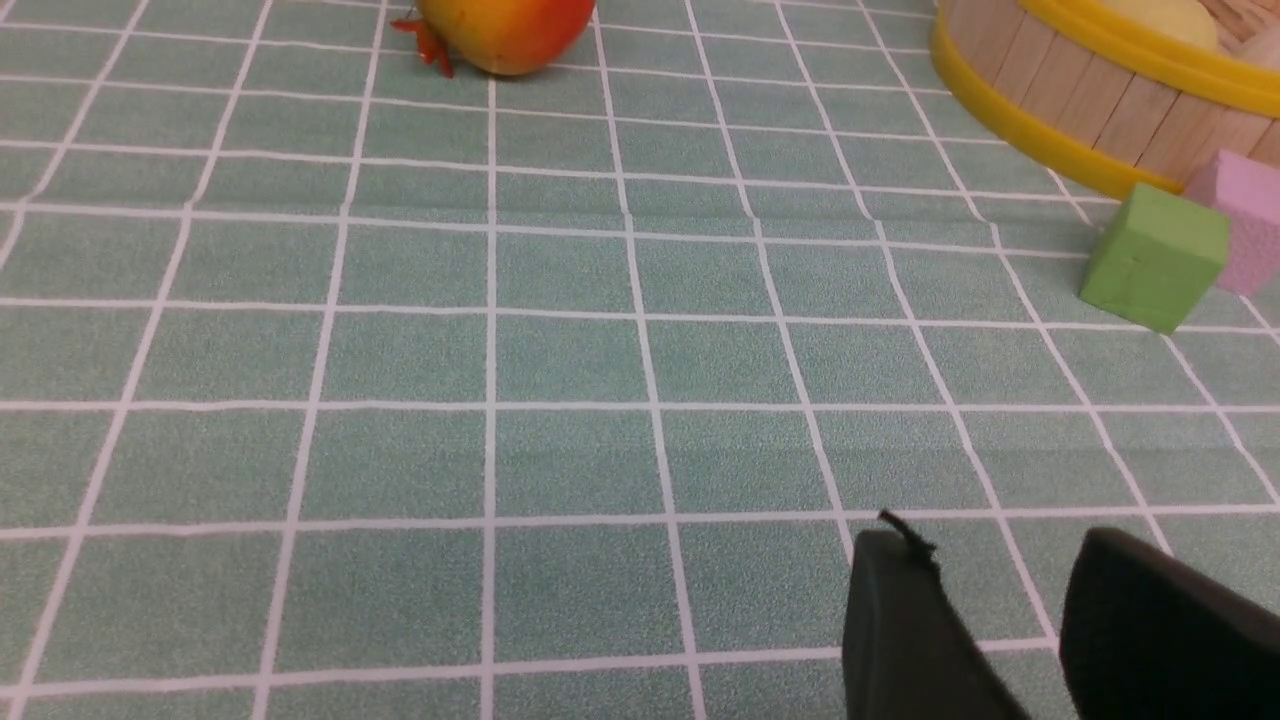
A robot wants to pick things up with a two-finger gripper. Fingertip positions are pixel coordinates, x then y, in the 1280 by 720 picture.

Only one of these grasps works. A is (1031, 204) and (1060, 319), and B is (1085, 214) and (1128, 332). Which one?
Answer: B

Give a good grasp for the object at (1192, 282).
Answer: [[1058, 246], [1214, 309]]

